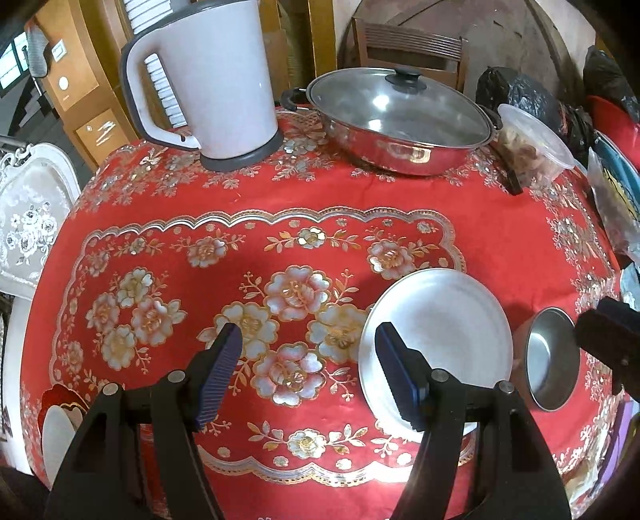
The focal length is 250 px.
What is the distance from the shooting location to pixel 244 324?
21.9 centimetres

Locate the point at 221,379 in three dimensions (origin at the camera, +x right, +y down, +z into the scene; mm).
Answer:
(-35, 47, 87)

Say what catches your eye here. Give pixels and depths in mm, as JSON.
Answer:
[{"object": "white electric kettle", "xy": [216, 80], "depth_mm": 216}]

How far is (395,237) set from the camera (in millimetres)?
252

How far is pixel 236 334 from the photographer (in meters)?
0.112

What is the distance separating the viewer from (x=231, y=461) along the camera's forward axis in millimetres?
156

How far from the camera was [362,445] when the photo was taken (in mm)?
158

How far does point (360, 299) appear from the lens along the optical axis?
0.222 meters

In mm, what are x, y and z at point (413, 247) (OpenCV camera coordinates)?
(111, -15, 244)

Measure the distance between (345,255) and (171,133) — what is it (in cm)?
28.3

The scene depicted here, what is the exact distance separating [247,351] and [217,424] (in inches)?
3.00

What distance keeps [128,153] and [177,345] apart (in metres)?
0.507

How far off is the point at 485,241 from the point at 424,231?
84mm

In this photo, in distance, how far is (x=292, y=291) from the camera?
0.232 meters

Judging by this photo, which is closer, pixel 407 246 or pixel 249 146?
pixel 407 246

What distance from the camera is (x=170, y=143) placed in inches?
10.59

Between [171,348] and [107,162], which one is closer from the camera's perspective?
[171,348]

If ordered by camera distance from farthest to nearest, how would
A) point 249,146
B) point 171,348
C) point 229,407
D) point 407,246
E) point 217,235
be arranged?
1. point 249,146
2. point 217,235
3. point 407,246
4. point 171,348
5. point 229,407
